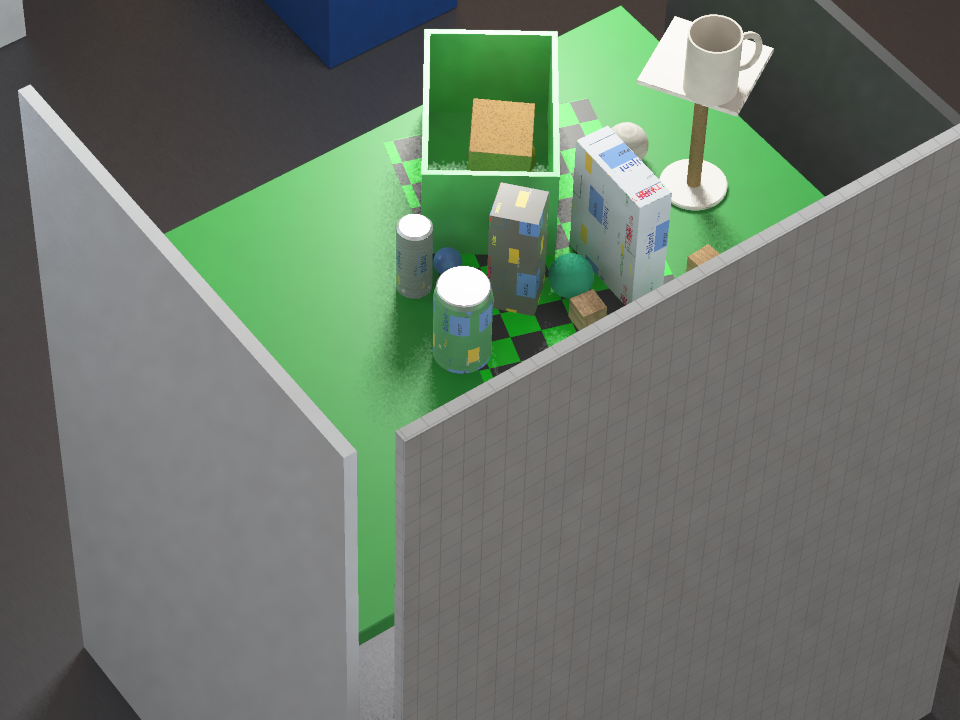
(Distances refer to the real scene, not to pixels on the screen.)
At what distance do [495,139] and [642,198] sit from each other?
1.015ft

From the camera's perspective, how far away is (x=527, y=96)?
5105 millimetres

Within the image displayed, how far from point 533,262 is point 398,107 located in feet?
5.499

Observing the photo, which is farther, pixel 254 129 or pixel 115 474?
pixel 254 129

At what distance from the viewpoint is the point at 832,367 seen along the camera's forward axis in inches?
177.85

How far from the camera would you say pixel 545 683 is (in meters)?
4.606

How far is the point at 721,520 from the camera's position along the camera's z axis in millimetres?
4611

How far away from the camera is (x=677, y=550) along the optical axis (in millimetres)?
4589

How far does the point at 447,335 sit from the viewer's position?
473.3 cm

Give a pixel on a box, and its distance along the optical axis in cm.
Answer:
[518,247], 476.4 cm

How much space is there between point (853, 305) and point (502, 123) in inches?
29.16

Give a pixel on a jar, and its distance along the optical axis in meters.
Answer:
(462, 320), 4.699 meters

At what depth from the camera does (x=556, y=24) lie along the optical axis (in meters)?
6.561

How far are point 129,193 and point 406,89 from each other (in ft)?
1.929

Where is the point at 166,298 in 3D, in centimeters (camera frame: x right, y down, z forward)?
(-41.8, -8.2, 444.9)

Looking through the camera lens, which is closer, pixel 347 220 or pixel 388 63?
pixel 347 220

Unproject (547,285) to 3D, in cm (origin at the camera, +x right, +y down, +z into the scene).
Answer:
(9.9, -11.0, 490.9)

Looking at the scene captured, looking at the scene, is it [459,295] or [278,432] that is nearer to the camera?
[278,432]

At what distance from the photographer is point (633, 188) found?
473.2 cm
